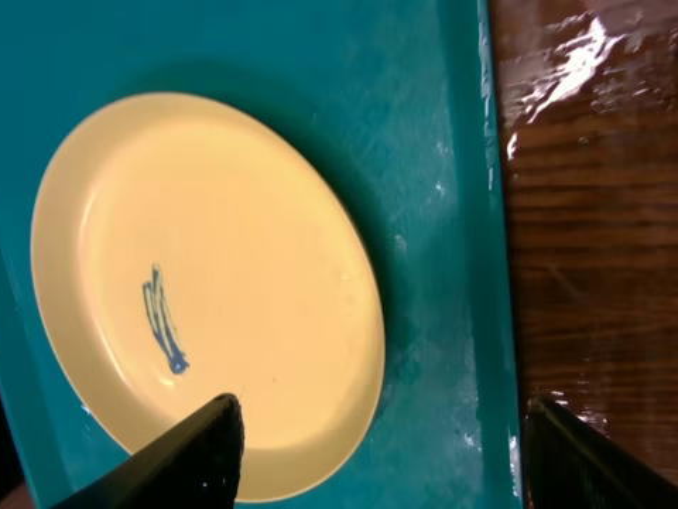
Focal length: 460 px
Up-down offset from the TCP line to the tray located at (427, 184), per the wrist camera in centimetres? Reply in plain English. Should be 2.2 centimeters up.
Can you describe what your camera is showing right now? A cream oval dish with a small blue mark rests on a teal tray, which sits on a shiny dark brown wood-grain surface, with two dark gripper fingers at the bottom edge.
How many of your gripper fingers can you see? I can see two gripper fingers.
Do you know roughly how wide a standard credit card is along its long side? A standard credit card is about 8.6 centimetres along its long side.
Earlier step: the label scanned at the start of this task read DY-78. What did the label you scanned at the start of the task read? The label read DY-78.
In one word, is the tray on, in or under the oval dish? Under.
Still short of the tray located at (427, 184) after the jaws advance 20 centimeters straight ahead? no
